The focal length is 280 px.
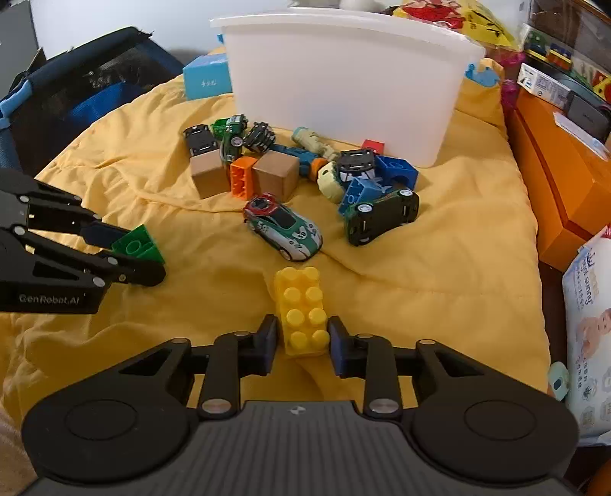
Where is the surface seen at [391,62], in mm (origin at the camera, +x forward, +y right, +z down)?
(190, 75, -163)

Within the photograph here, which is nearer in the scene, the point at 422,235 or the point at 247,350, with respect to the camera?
the point at 247,350

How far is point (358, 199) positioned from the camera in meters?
0.199

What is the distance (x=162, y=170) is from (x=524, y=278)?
336mm

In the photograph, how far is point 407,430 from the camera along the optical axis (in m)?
0.049

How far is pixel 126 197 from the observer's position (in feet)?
0.782

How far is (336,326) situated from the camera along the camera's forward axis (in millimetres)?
121

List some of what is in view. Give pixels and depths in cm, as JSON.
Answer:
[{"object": "yellow brick", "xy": [303, 311], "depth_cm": 13.4}]

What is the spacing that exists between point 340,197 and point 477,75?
0.180 meters

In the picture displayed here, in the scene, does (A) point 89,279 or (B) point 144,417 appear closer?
(B) point 144,417

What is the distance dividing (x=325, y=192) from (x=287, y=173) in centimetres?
3.4

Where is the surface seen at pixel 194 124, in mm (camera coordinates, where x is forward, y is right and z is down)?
(311, -134, -164)

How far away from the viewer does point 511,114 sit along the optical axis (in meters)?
0.340

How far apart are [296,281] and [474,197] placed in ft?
0.631

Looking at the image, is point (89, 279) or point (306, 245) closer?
point (89, 279)

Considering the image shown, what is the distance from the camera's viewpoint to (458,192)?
225mm

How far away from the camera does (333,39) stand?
0.192 metres

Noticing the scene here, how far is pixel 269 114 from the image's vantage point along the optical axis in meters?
0.291
